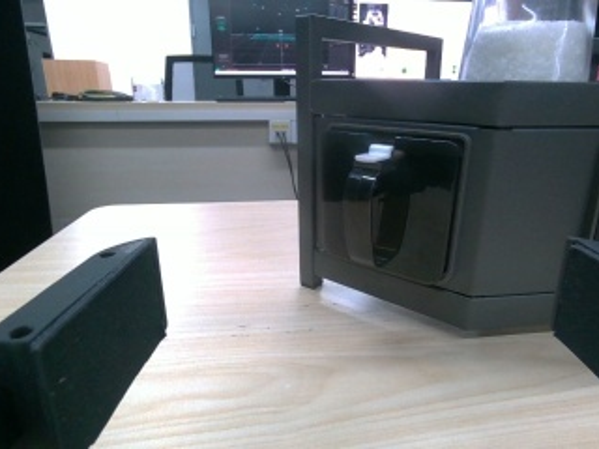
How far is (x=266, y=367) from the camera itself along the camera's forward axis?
20.8 cm

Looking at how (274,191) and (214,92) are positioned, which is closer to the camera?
(274,191)

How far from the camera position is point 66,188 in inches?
60.62

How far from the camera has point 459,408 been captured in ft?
0.574

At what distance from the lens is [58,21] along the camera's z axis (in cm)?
357.7

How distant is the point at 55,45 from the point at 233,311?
4280mm

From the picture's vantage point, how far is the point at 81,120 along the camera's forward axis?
1.478 m

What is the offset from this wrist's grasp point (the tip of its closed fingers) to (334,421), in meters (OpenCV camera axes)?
(0.000, 0.076, 0.058)

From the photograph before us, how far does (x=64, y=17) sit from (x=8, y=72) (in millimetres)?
3042

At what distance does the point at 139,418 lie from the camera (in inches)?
6.87

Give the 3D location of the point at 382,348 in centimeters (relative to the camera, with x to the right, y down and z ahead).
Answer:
(4.6, 6.8, 22.1)

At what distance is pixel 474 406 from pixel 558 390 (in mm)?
44

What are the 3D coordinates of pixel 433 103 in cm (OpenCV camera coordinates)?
(6.6, -6.0, 19.9)

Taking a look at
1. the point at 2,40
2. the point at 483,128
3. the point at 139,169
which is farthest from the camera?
the point at 139,169

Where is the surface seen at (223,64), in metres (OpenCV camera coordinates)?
(-0.324, -0.689, 1.765)

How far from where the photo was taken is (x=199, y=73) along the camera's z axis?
2.244 meters

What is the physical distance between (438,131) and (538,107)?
0.046 meters

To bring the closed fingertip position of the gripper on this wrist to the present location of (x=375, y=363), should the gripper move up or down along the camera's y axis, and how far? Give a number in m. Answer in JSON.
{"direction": "down", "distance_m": 0.064}

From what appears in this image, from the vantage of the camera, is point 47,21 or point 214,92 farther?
point 47,21

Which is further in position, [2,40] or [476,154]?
[2,40]

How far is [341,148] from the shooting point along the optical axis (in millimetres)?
228

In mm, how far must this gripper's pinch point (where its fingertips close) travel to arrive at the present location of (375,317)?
154

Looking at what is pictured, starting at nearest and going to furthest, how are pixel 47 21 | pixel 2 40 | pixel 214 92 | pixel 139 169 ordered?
pixel 2 40 → pixel 139 169 → pixel 214 92 → pixel 47 21

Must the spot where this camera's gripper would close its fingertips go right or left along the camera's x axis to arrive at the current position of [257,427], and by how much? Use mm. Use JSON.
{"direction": "left", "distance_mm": 32}

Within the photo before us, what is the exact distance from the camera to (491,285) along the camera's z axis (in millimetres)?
209

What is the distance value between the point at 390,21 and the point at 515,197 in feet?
5.840

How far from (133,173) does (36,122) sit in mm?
405
